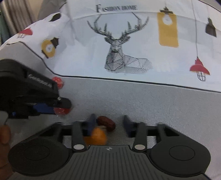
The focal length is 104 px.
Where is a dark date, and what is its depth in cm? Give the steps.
Pixel: (106, 123)
Edges: (97, 117), (114, 129)
Span in pixels = sqrt((114 - 97)^2 + (129 - 117)^2) = 21 px
Physical span ≈ 3.4 cm
Distance = focal length * physical span / span in pixels = 104 * 3.4 / 21 = 16.8 cm
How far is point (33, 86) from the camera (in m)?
0.082
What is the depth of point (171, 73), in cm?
22.3
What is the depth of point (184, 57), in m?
0.222
